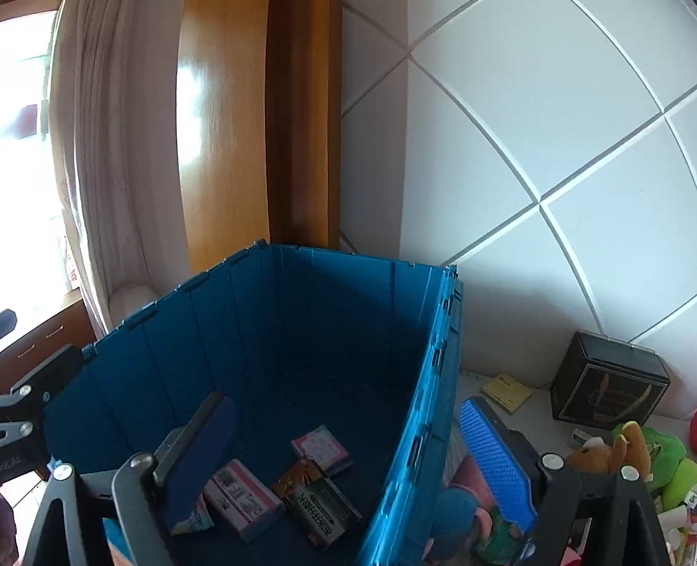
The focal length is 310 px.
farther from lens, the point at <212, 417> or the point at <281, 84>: The point at <281, 84>.
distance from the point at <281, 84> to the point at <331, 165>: 0.221 meters.
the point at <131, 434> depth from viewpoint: 0.324 meters.
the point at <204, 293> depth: 0.478 meters.
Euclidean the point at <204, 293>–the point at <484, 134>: 0.614 meters.
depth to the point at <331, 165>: 0.609 meters.
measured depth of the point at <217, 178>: 0.660 meters.
